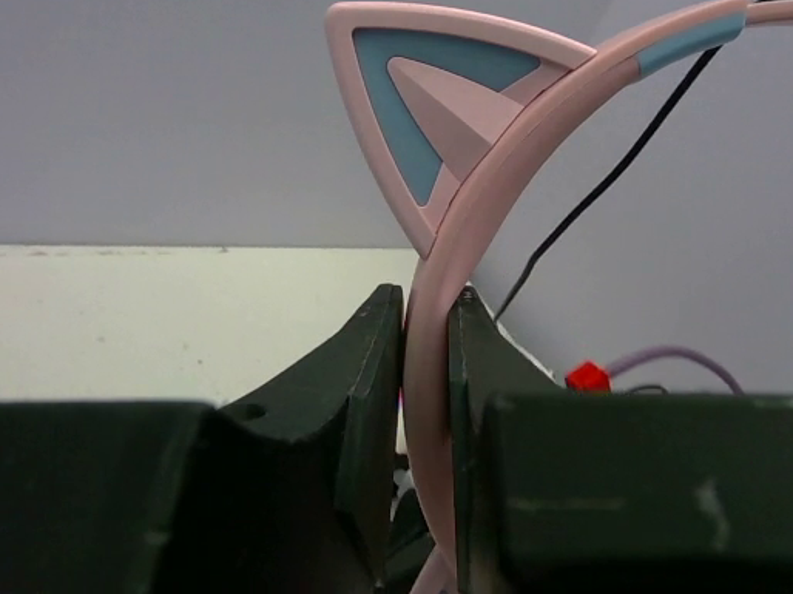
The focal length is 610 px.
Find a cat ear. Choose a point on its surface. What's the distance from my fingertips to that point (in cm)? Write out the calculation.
Where the fingertips would meet: at (424, 298), depth ≈ 14.9 cm
Cat ear: at (435, 81), depth ≈ 12.4 cm
Forward = object depth - fingertip depth = 12.4 - 14.9 = -2.5 cm
Right of the fingertips ≈ 0.3 cm
Down from the fingertips ≈ -4.7 cm
Distance = sqrt(forward^2 + right^2 + down^2) = sqrt((-2.5)^2 + 0.3^2 + (-4.7)^2) = 5.3 cm
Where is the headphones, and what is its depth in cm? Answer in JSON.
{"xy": [463, 99], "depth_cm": 12.4}
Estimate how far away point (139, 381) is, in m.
0.643
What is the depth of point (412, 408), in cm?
12.5
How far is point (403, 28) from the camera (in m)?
0.121
